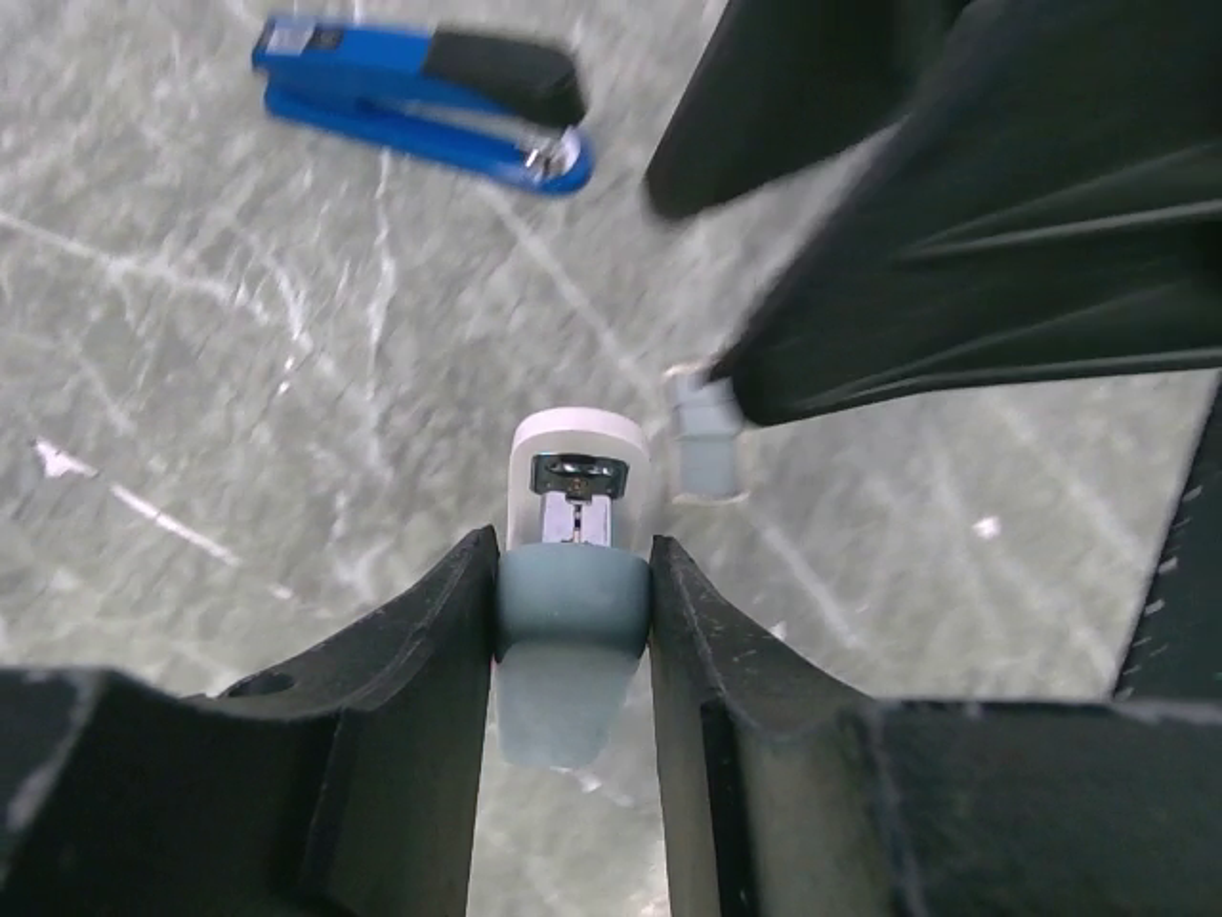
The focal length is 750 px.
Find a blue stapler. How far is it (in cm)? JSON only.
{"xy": [405, 90], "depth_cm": 31.0}
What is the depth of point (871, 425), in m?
0.33
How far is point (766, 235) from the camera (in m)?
0.35
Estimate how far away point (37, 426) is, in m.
0.30
